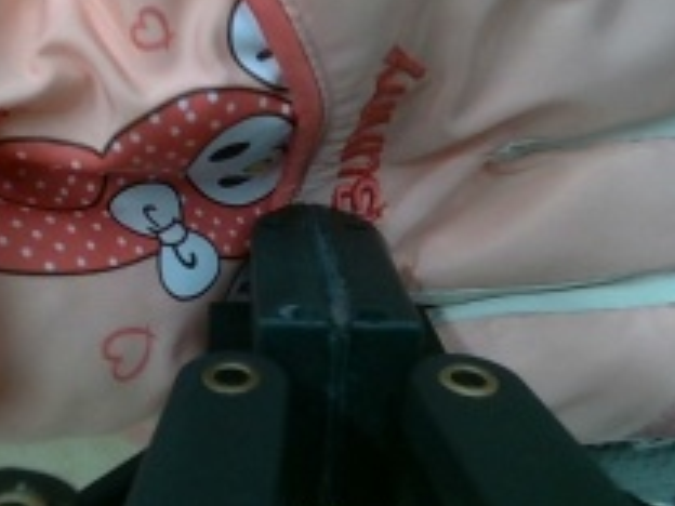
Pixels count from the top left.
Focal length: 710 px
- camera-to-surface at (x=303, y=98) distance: 8 cm
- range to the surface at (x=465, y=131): 9 cm
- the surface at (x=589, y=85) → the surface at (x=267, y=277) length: 5 cm
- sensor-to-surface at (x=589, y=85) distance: 9 cm
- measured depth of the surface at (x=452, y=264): 10 cm
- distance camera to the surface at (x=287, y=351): 7 cm
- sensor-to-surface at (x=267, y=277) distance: 8 cm
